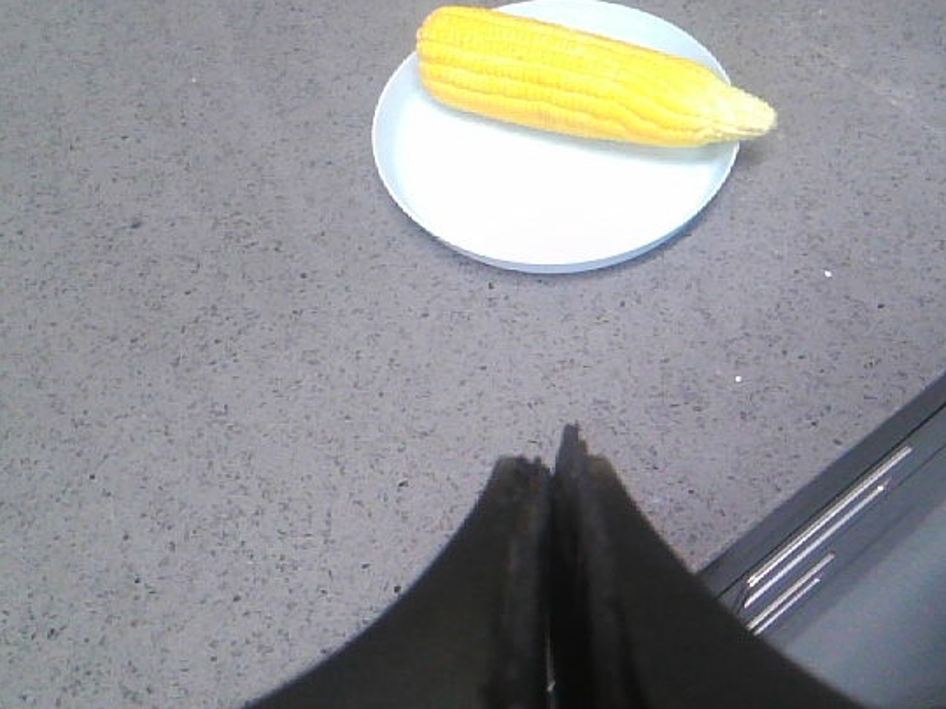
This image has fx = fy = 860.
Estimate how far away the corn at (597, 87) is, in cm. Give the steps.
Physical size ≈ 17.6 cm
Edges: (418, 46), (771, 127)
Apparent size = sqrt((771 - 418)^2 + (127 - 46)^2) = 362 px
Distance from the camera = focal length * physical size / apparent size = 860 * 17.6 / 362 = 41.8 cm
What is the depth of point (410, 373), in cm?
37.3
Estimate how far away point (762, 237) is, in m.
0.406
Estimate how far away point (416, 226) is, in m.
0.417
